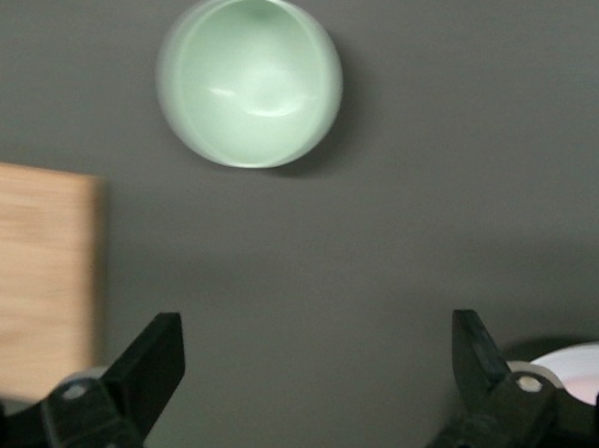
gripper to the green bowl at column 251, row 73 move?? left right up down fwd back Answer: It needs 0.076 metres to the left, 0.123 metres up and 0.257 metres forward.
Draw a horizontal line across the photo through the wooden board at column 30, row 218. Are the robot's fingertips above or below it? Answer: In the photo, the robot's fingertips are below the wooden board at column 30, row 218.
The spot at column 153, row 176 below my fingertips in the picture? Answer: No.
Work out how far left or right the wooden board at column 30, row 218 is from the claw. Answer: Roughly 0.297 metres to the left.
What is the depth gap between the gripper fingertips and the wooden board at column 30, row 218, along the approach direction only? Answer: Roughly 0.278 metres.
